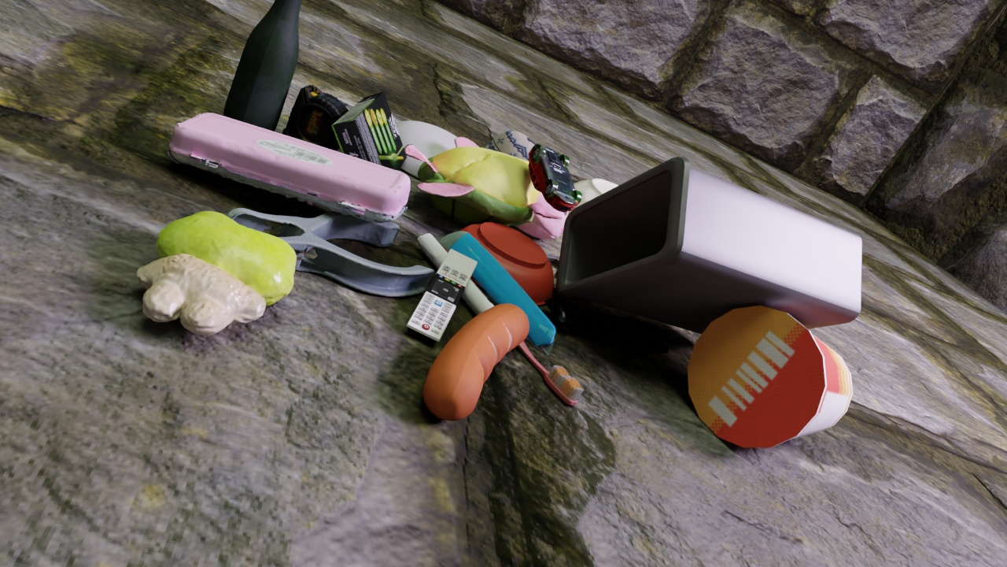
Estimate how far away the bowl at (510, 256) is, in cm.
73.3
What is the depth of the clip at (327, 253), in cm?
57.5
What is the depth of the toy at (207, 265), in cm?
46.9
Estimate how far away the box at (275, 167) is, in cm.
63.1
